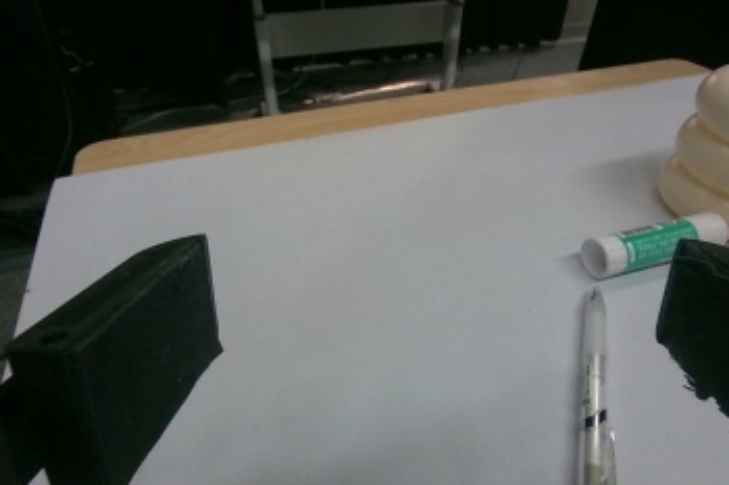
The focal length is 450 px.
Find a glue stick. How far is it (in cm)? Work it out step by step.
Location: (634, 250)
Opposite edges: (581, 262), (725, 227)
Span in pixels = √((725 − 581)² + (262 − 227)²) = 148 px
True span ≈ 9.8 cm
Distance = focal length × true span / span in pixels = 450 × 9.8 / 148 = 29.8 cm
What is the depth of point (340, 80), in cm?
208.6
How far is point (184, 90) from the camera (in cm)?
167.5
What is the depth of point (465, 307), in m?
0.26
